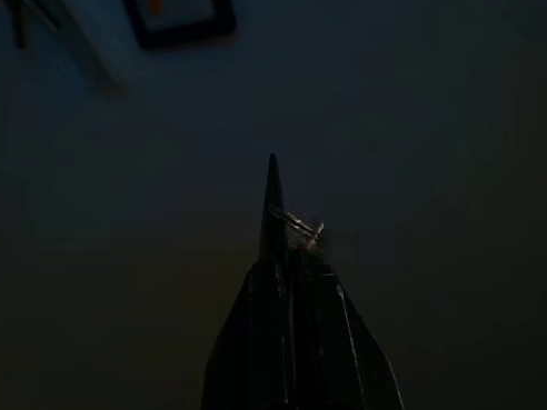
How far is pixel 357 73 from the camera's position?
0.28 m

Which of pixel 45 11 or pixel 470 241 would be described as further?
pixel 470 241

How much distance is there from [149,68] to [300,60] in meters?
0.10

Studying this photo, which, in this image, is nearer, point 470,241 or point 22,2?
point 22,2

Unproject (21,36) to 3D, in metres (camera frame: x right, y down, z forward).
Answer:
(-0.162, -0.109, 0.279)

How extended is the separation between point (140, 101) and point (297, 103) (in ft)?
0.35

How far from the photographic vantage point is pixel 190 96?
30.1 centimetres

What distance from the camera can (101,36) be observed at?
11.00 inches

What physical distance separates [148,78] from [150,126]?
35 millimetres

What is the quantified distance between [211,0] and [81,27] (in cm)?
8.7

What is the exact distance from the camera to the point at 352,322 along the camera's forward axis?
0.266 ft

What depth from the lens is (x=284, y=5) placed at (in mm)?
262

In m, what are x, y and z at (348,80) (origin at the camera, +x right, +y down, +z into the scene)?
(0.047, -0.079, 0.287)

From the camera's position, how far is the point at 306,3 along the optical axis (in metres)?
0.26

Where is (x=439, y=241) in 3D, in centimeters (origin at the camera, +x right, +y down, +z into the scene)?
(12.9, 2.9, 35.4)

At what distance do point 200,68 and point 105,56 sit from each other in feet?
0.21

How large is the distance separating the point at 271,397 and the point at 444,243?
317 mm

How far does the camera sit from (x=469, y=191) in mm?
328

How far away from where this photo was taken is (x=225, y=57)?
282mm

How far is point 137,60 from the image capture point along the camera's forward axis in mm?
288
